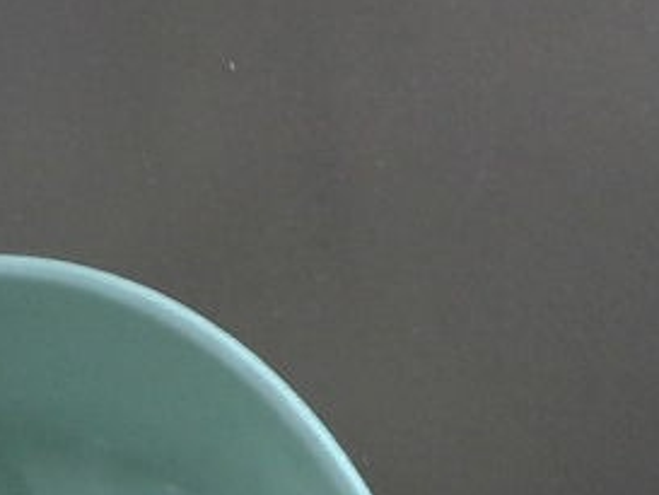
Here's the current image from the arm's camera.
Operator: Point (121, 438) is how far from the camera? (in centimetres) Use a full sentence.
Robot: In this image, the depth of point (121, 438) is roughly 19.1 centimetres.
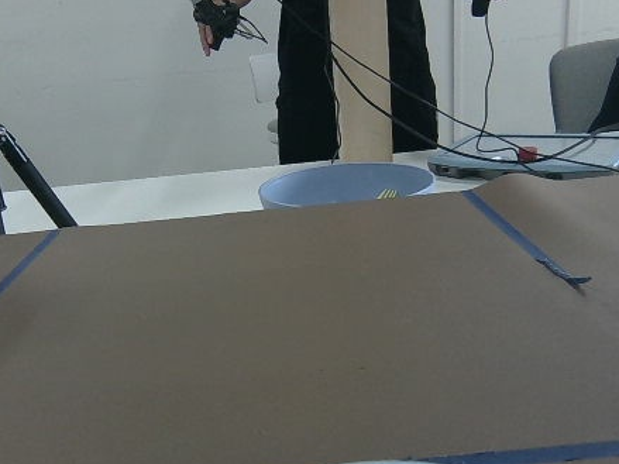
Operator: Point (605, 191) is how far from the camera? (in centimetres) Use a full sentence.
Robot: In this image, the depth of point (605, 191) is roughly 60.9 centimetres.
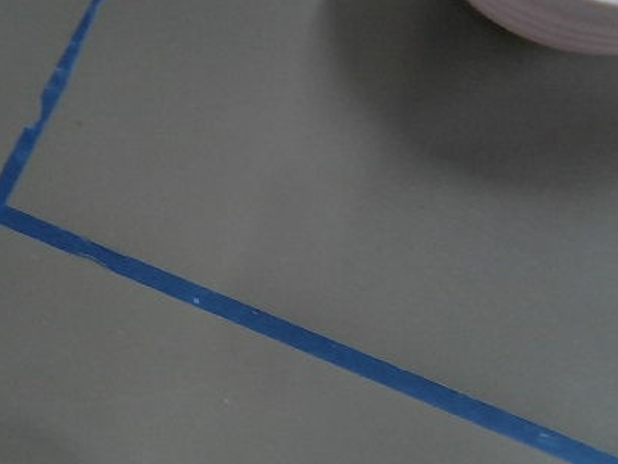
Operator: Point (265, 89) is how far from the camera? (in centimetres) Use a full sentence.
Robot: In this image, the depth of point (265, 89) is roughly 35.9 centimetres.
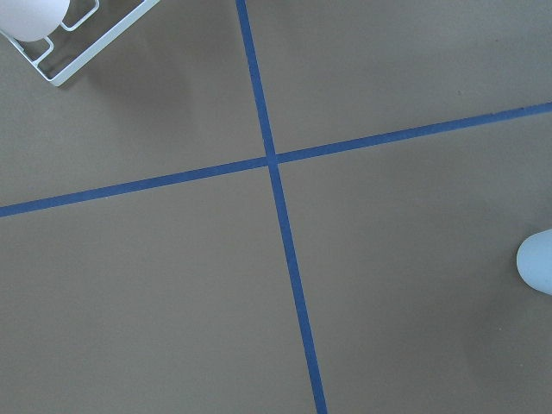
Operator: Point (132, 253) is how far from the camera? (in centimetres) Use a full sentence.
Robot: In this image, the depth of point (132, 253) is roughly 39.9 centimetres.
